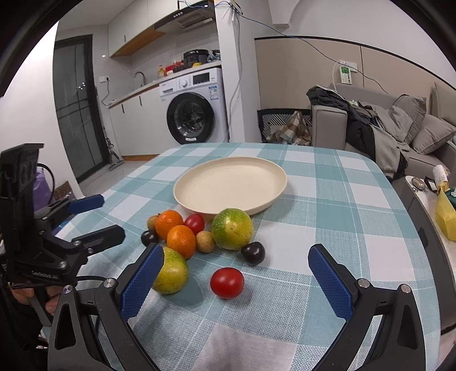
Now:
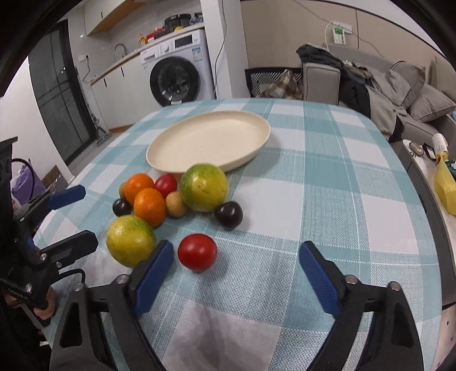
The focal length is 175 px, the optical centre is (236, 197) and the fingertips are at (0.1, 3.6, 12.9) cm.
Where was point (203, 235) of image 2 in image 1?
[234, 269]
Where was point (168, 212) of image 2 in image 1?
[198, 248]
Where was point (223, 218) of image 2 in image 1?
[248, 256]
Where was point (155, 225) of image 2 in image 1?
[186, 258]
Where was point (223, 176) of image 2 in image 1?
[249, 220]
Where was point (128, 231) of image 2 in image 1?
[167, 261]
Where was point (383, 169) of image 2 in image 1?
[385, 210]
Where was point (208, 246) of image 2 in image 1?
[237, 278]
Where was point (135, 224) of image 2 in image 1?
[173, 256]
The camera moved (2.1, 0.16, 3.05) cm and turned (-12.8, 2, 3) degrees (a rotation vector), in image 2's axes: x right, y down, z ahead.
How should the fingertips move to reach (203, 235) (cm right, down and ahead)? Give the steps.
Match in image 1: (234, 269)
Lens distortion: small
With the camera's turn undone = (234, 269) rotated by (12.8, -2, -3) degrees = (231, 227)
Parallax in x = 231 − 203 = 28 px
Pixels from centre = 231 − 236 = -5 px
Depth = (focal length × move right − pixels from centre × move ahead) / parallax = (175 × 2.1 − (-5) × 3.05) / 28 = (367.5 − (-15.25)) / 28 = 382.75 / 28 = 13.7 cm
Right of the camera = (x − centre x) × depth / focal length = (203 − 236) × 13.7 / 175 = -2.6 cm
Down from the camera = (y − centre y) × depth / focal length = (235 − 197) × 13.7 / 175 = 3.0 cm
From the fingertips = (right, down, depth) − fingertips = (-2.6, 3.0, 13.7) − (0.1, 3.6, 12.9) = (-2.7, -0.6, 0.8) cm
If I closed now, would that point be between the fingertips? maybe
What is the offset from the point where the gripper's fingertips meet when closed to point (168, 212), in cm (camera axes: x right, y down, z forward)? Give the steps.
Match in image 1: (198, 248)
Lens distortion: too large to triangulate
Estimated depth ≈ 16.9 cm
Right of the camera ≈ -7.0 cm
Down from the camera ≈ 1.6 cm
From the fingertips = (right, down, depth) − fingertips = (-7.0, 1.6, 16.9) − (0.1, 3.6, 12.9) = (-7.1, -2.0, 4.0) cm
If I closed now, would that point be between the fingertips? no
